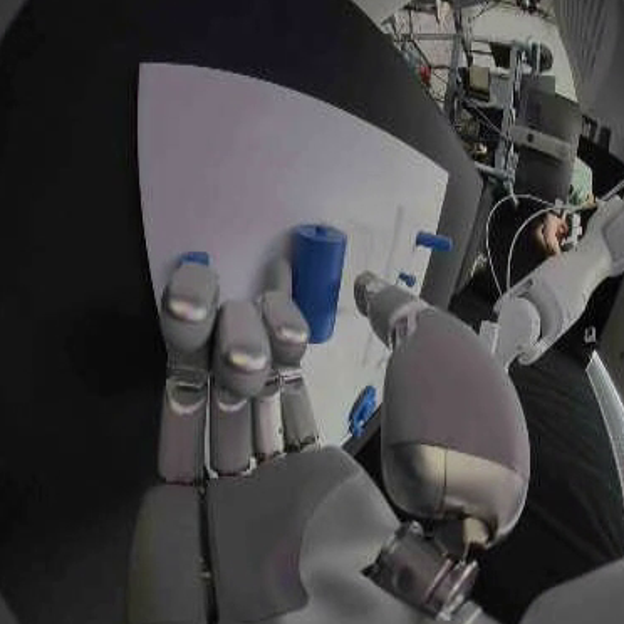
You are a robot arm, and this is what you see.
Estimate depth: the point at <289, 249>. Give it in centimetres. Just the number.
14.7

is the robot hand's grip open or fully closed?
it's open, with a gap between the thumb and the fingers.

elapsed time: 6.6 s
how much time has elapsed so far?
6.6 s have elapsed.

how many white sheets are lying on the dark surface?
there's one white sheet.

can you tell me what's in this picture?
a grey robotic hand is reaching over a white sheet on a dark surface with several blue objects on it, with cluttered equipment in the background.

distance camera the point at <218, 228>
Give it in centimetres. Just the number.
11.0

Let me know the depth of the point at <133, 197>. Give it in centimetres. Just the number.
7.9

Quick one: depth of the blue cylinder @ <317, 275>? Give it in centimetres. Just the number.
13.2

